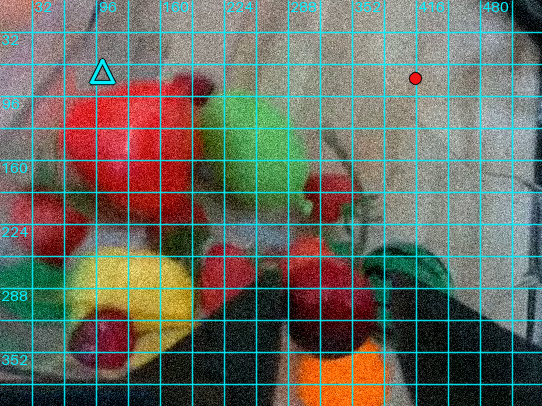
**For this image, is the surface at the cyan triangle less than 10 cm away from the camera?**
no

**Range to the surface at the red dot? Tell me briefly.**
Around 37.1 cm.

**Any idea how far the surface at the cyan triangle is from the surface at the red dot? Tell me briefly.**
Around 25.3 cm, point to point.

